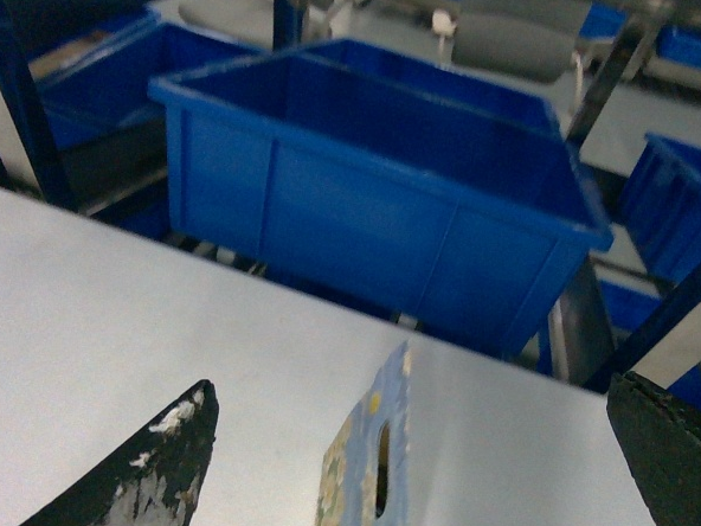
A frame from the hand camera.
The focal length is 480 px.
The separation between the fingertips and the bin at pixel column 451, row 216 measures 368 millimetres.
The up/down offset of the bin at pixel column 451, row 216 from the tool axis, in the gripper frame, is 102 millimetres down.
